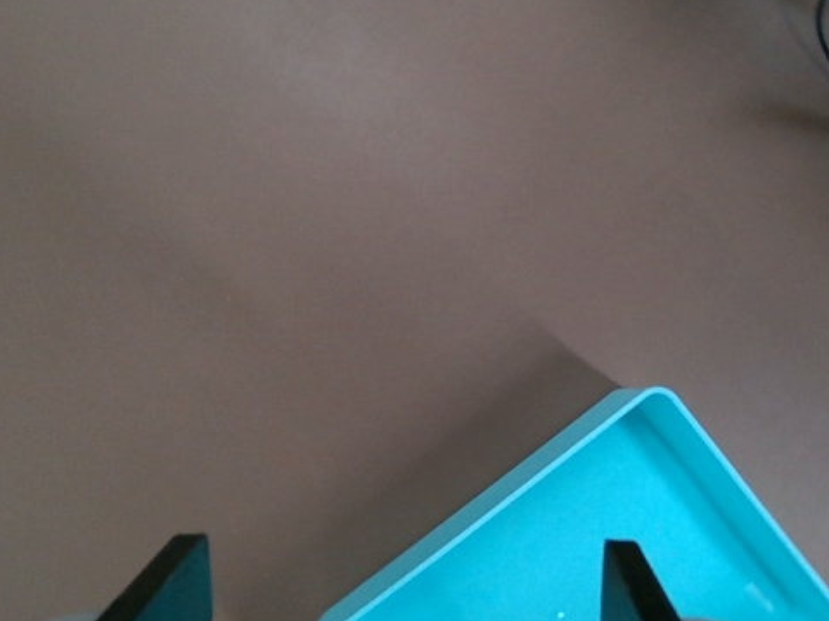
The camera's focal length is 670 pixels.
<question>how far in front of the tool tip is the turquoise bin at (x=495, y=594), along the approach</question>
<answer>332 mm</answer>
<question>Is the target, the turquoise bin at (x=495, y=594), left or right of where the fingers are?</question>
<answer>Right</answer>
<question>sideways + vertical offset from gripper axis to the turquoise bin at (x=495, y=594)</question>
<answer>45 mm to the right / 200 mm down</answer>
